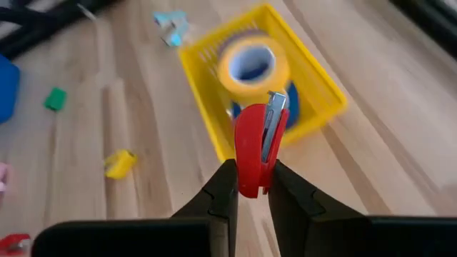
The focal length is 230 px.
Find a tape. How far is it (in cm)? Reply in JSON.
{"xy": [253, 68], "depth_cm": 21.9}
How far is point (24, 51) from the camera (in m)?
0.50
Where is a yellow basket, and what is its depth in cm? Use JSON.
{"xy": [323, 99], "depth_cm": 21.1}
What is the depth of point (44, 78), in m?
0.44
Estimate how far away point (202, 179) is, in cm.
25.4
